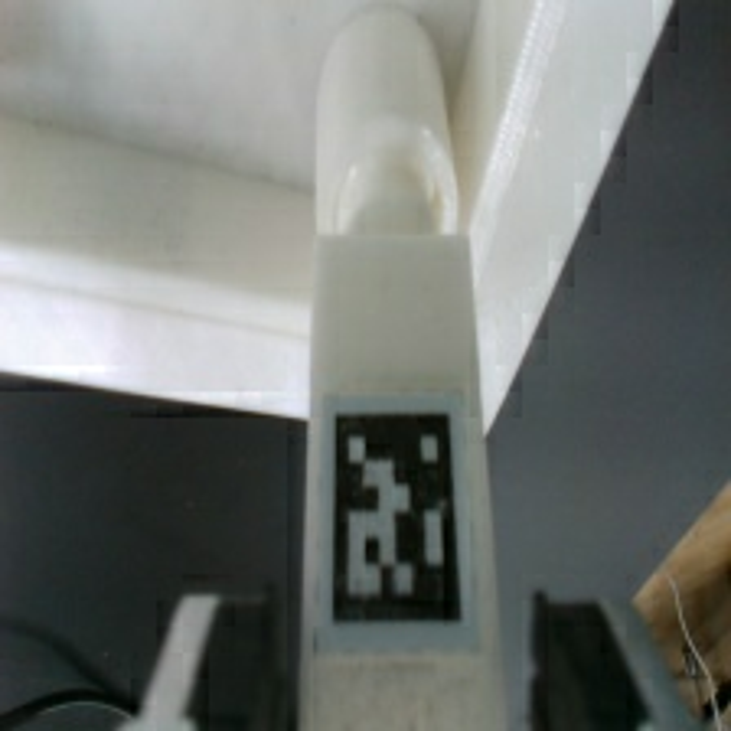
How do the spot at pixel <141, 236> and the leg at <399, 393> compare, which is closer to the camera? Comparing how far the spot at pixel <141, 236> and the leg at <399, 393> are from the camera, the nearer is the leg at <399, 393>.
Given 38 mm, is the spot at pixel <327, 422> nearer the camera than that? no
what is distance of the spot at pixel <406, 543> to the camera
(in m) Measured from the camera, the spot at pixel <406, 543> is 0.071 m away.
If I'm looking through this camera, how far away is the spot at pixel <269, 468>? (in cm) Seen from the camera, the spot at pixel <269, 468> lies at a depth of 21.3 cm.
